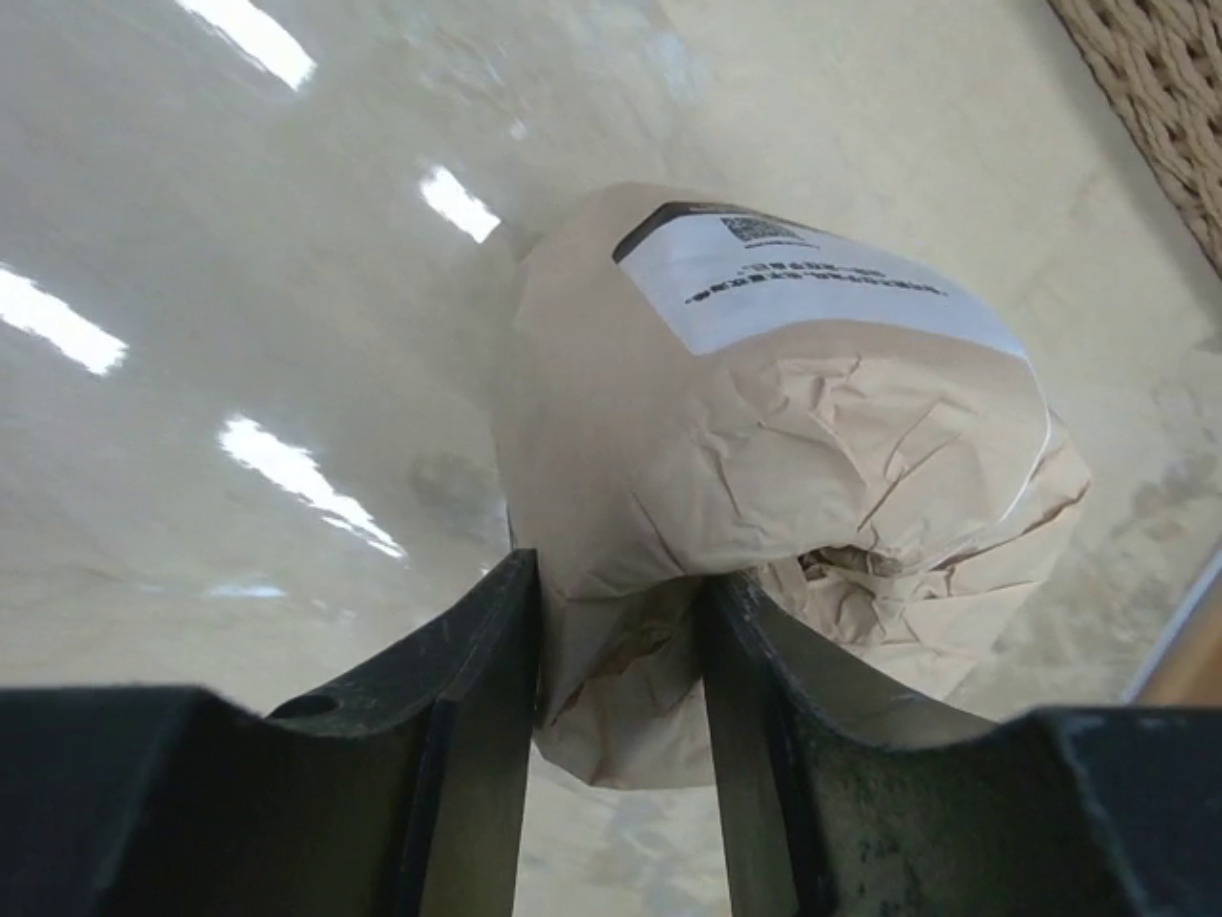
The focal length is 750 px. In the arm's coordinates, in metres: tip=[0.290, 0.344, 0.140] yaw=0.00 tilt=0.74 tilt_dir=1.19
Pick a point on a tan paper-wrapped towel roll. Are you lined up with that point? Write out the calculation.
Tan paper-wrapped towel roll: pixel (745, 390)
Going straight down, the gripper lands at: (619, 560)
Error right in the picture: about 0.006 m
Error up in the picture: about 0.038 m
Picture right, in the arm's axes = (cos(yaw), sin(yaw)) = (cos(0.00), sin(0.00)) = (1.000, 0.000)
Picture up, in the arm's axes = (-sin(yaw), cos(yaw)) = (0.000, 1.000)
Move = error right * picture right + error up * picture up = 0.006 * (1.000, 0.000) + 0.038 * (0.000, 1.000) = (0.006, 0.038) m
Goal = tip + move = (0.290, 0.344) + (0.006, 0.038) = (0.296, 0.382) m
Length of the move = sqrt(0.006^2 + 0.038^2) = 0.038 m
Lined up (within 0.02 m)? 0.038 >= 0.02, so no
